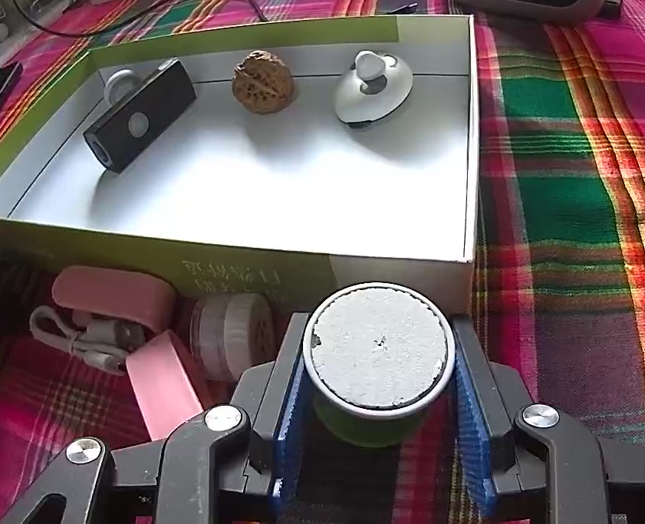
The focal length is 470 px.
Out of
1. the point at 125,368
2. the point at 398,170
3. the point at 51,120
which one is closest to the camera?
the point at 125,368

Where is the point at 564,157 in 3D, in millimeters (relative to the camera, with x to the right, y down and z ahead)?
(101, -42, 176)

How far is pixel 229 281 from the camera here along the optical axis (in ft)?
0.48

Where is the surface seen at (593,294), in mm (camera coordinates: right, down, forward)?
(89, 13, 138)

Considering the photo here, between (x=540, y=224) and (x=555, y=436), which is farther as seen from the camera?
(x=540, y=224)

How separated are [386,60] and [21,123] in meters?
0.20

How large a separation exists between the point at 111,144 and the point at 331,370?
0.574 feet

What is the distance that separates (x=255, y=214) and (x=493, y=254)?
93 millimetres

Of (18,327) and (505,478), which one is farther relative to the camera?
(18,327)

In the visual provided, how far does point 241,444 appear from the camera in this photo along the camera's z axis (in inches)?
3.17

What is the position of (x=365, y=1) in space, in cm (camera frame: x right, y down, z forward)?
(2.7, -18.5, 30.0)

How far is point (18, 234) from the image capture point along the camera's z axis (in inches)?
6.67

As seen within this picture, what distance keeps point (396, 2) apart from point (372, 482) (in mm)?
295

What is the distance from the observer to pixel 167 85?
230 mm

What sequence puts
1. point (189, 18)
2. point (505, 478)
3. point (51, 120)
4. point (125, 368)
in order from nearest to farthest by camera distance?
point (505, 478) → point (125, 368) → point (51, 120) → point (189, 18)

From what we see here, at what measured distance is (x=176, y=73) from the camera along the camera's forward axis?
23.2cm

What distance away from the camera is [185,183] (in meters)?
0.21

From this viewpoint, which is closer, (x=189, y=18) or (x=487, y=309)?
(x=487, y=309)

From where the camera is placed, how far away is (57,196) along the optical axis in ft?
0.74

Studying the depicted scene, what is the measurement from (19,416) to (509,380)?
0.17 metres

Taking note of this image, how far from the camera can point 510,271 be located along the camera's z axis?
0.493 feet

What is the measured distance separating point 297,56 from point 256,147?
0.200 feet

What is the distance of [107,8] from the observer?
43.2 centimetres
